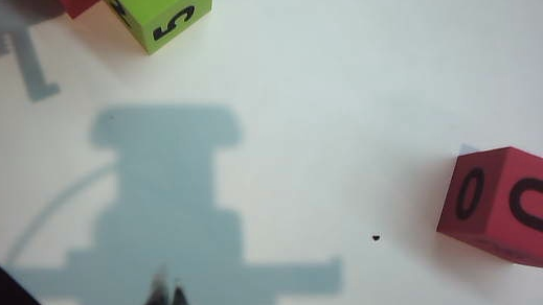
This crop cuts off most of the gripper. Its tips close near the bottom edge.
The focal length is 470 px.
Q1. whats the distance gripper tips -> the red block at (493, 209)
A: 8.4 cm
B: 13.4 cm
C: 21.3 cm
A1. C

